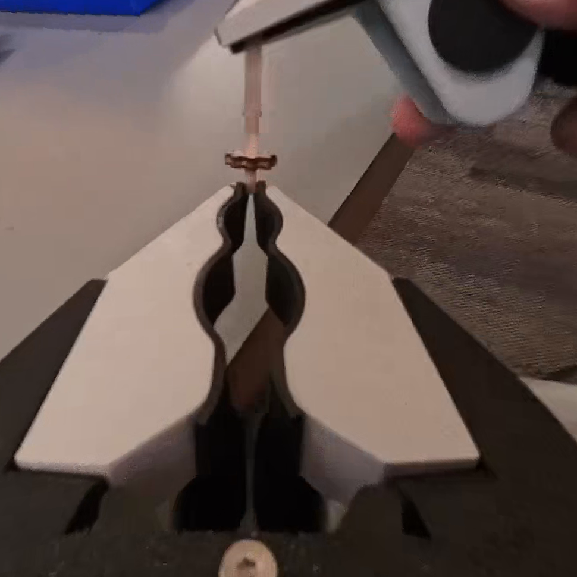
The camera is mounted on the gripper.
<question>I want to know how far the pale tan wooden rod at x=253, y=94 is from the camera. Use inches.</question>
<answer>about 5.0 in</answer>
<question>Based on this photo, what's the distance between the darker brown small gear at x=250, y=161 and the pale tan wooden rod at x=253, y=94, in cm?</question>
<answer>about 1.8 cm</answer>
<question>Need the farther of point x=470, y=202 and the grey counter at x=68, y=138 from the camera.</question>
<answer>point x=470, y=202</answer>
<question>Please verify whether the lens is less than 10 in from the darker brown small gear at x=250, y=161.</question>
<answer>yes</answer>
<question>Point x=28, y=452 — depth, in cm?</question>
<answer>about 6.5 cm</answer>
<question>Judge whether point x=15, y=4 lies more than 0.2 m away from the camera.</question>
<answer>yes</answer>
